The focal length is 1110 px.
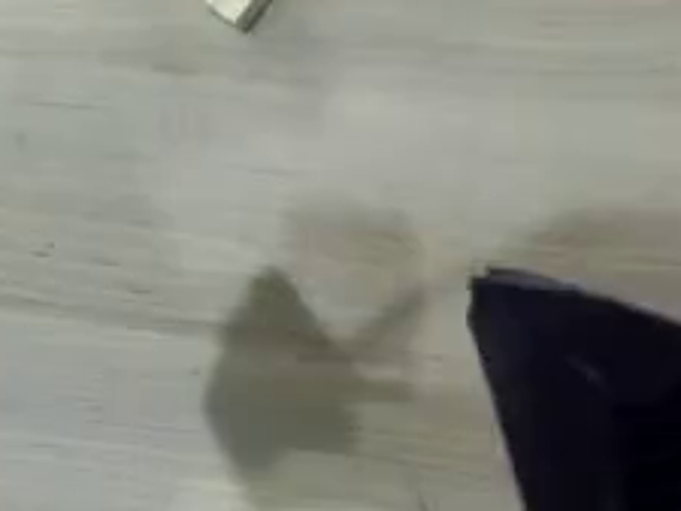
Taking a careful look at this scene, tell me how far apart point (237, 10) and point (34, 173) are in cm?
9.4

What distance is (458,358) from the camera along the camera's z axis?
1.205 feet

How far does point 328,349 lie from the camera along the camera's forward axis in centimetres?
37.2

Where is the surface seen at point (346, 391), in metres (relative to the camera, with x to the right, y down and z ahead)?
(0.001, 0.045, 0.371)

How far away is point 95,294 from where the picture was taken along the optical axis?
0.38 metres

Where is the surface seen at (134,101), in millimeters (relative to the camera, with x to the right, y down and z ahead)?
(-73, -54, 383)

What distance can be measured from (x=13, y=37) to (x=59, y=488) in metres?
0.16

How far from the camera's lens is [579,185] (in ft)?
1.20

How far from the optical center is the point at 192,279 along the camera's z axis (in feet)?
1.24

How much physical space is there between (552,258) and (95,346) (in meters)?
0.16

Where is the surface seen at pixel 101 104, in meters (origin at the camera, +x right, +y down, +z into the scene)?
(-0.085, -0.054, 0.384)

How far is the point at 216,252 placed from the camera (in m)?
0.38

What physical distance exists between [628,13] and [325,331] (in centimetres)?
14.2

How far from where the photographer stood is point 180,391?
0.38 m

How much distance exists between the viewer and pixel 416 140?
0.37m

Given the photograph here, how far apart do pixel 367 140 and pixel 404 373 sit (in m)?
0.08

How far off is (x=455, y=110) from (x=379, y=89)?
26 millimetres

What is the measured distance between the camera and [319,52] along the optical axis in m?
0.38
